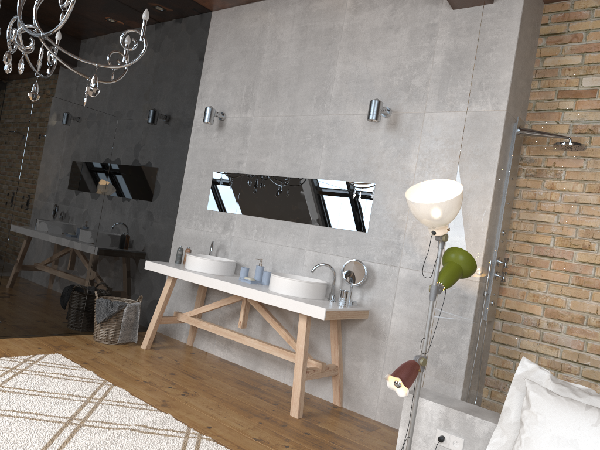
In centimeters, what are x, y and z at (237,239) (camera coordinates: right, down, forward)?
(-57, 13, 477)

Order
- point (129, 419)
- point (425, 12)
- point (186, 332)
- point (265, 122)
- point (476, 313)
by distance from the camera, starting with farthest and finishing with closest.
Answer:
point (186, 332)
point (265, 122)
point (425, 12)
point (129, 419)
point (476, 313)

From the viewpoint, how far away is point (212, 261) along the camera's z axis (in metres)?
4.37

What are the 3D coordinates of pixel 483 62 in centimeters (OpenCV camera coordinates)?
(101, -90, 287)

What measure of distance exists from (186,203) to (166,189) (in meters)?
0.24

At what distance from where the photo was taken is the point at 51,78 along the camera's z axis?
13.9ft

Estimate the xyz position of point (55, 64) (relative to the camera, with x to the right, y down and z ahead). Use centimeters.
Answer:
(-168, -111, 358)

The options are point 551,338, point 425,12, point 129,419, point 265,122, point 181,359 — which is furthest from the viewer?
point 265,122

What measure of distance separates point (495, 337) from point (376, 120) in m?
1.84

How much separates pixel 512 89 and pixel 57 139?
3.52 meters

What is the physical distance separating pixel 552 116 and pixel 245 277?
2.53m

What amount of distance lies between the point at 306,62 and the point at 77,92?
197cm

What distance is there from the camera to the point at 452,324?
2792 millimetres

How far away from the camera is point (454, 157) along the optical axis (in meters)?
3.57

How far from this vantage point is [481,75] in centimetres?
286

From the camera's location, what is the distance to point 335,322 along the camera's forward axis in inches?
154

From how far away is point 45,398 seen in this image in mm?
3064

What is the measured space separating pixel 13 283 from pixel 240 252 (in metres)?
1.86

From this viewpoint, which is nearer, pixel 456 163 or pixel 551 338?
pixel 551 338

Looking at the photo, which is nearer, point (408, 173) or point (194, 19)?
point (408, 173)

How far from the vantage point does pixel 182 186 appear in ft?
17.6

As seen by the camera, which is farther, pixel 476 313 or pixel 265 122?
pixel 265 122

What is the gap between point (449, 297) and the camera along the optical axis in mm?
2822
